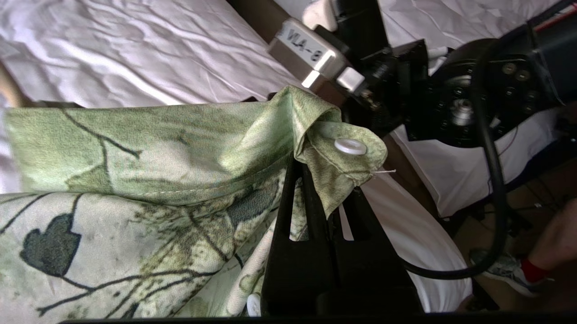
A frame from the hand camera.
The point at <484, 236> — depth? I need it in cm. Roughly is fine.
Roughly 138 cm.
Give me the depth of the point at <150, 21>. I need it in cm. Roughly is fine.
Roughly 61 cm.
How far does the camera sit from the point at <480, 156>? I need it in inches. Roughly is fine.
Roughly 37 in.
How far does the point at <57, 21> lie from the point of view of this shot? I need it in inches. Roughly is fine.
Roughly 21 in.
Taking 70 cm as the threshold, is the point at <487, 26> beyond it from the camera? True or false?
True.
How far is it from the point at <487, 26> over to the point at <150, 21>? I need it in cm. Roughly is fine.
Roughly 120 cm.
